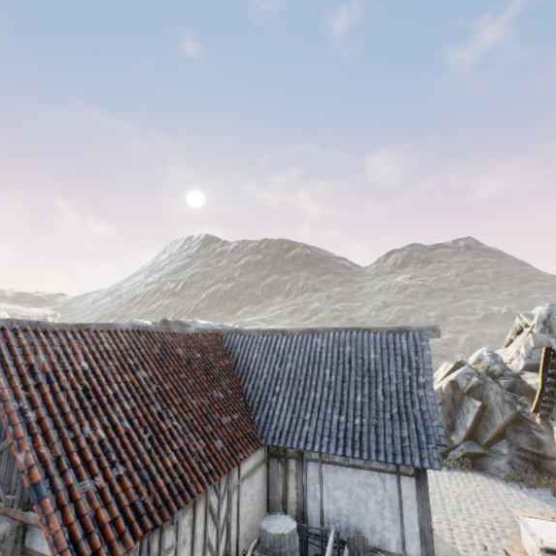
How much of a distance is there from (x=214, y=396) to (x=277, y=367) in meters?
2.43

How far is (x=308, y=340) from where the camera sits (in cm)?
1077

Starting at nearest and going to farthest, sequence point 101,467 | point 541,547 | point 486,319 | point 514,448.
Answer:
point 101,467 → point 541,547 → point 514,448 → point 486,319

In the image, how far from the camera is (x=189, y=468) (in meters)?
6.01

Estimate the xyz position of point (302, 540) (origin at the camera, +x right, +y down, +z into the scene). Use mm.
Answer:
(626, 6758, 8233)

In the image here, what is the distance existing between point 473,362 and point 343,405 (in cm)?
1279

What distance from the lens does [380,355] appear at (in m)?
9.51

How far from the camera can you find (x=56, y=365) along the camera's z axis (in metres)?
5.65

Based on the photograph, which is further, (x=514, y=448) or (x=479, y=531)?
(x=514, y=448)

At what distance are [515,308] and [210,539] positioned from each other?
82.6 metres

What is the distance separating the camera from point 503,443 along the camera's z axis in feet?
48.0

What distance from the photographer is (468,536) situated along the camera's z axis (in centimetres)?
967

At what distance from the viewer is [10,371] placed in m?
4.93

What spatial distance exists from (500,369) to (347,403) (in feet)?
39.8

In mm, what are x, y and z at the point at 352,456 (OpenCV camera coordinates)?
(1771, 4275, 7634)

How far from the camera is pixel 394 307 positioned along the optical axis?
75811 millimetres

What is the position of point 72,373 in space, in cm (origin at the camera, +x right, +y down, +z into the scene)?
(-388, 181, 584)

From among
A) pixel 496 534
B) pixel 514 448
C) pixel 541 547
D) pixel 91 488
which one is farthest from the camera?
pixel 514 448

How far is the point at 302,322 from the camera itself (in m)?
72.5

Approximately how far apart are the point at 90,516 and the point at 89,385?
2295mm

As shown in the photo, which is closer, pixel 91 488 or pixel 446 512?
pixel 91 488

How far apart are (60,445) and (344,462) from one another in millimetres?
6688

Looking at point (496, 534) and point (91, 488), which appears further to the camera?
point (496, 534)
